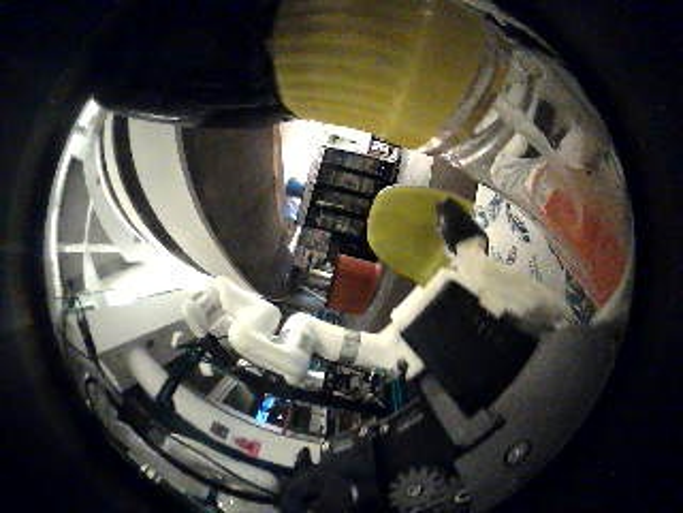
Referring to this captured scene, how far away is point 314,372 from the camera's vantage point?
0.508 metres

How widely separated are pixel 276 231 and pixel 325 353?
11.700 feet

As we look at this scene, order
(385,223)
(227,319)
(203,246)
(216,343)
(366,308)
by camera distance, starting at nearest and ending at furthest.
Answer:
(216,343)
(227,319)
(385,223)
(203,246)
(366,308)

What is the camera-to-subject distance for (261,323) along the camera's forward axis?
1.120 feet

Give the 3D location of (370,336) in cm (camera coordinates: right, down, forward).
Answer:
(8.5, 22.8, 40.4)

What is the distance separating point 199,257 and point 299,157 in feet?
10.118

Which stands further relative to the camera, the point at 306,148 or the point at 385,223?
the point at 306,148

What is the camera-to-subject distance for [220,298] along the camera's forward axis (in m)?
0.380

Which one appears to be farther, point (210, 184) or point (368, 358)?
point (210, 184)

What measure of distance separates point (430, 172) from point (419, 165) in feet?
1.549

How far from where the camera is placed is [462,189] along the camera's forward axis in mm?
1175

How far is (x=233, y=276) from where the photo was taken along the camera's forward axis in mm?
2629

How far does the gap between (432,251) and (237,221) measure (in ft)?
8.121

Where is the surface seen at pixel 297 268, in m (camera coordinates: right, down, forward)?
(-1.202, 0.458, 4.626)

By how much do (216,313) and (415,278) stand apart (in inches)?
34.91

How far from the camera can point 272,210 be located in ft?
10.139

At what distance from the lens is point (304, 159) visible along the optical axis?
11.605 ft

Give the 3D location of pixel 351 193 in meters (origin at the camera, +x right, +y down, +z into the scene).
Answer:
(0.281, -1.378, 3.646)

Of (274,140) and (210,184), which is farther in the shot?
(274,140)

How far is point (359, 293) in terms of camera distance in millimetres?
2809

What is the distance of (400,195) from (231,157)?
2.067m

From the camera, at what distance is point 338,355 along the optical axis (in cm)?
36.8

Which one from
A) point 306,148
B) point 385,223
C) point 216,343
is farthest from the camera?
point 306,148
